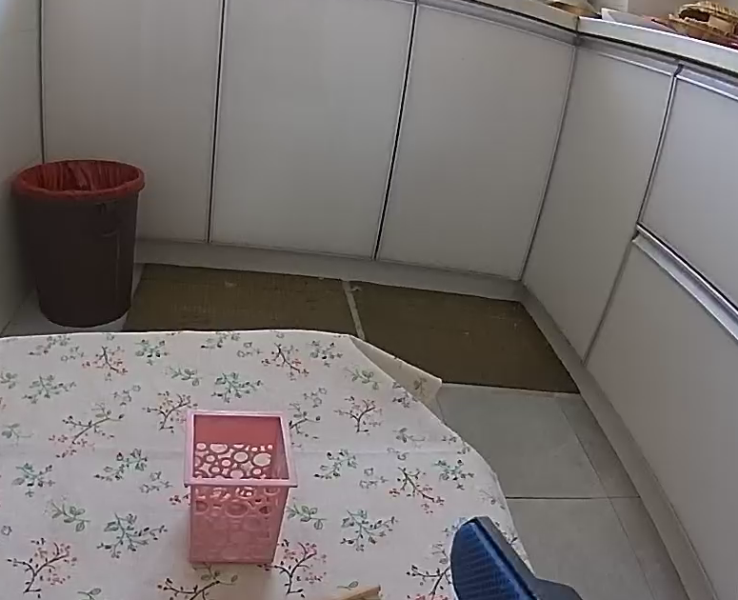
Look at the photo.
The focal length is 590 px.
the red liner at (81, 176) to the floral tablecloth at (47, 428) dist (cm):
82.1
depth order the pink perforated holder at (237, 485) vs the red liner at (81, 176) - farther:
red liner
the spot at (704, 493) or the spot at (163, 509) farther away:
spot at (704, 493)
